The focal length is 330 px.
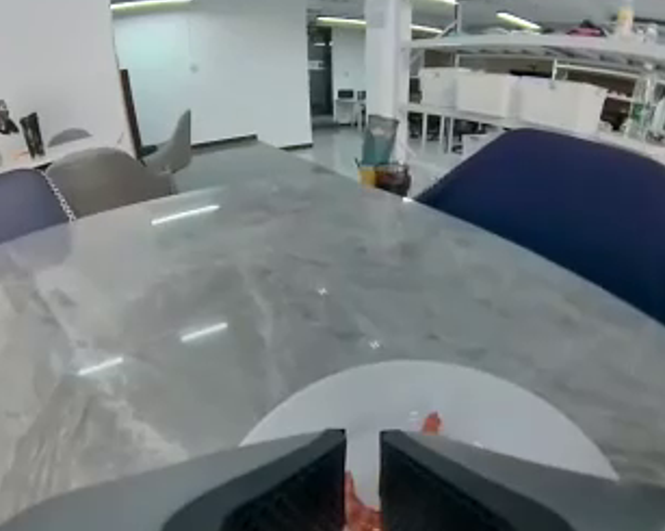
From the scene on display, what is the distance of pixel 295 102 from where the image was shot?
5298 mm

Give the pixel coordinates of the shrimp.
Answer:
(358,516)

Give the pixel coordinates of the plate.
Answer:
(505, 421)

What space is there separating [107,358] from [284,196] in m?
0.308

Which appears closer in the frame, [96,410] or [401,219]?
[96,410]

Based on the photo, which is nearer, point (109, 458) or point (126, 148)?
point (109, 458)

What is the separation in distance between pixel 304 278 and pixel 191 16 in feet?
18.414

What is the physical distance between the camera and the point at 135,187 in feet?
3.139

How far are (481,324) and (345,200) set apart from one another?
0.261 meters

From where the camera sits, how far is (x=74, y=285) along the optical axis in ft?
0.897

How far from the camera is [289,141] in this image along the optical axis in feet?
18.259

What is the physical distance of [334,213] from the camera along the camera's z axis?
37.8 cm

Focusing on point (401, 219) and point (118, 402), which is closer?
point (118, 402)

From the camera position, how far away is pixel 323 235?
1.077 ft

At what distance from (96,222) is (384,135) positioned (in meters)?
2.031

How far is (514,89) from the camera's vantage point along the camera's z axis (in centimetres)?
132.0

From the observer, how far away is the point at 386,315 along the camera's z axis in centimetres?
21.5

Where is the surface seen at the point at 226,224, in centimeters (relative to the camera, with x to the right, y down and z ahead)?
(-12.1, -4.7, 36.7)

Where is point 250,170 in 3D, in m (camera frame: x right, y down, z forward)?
(-0.979, -1.121, 3.777)
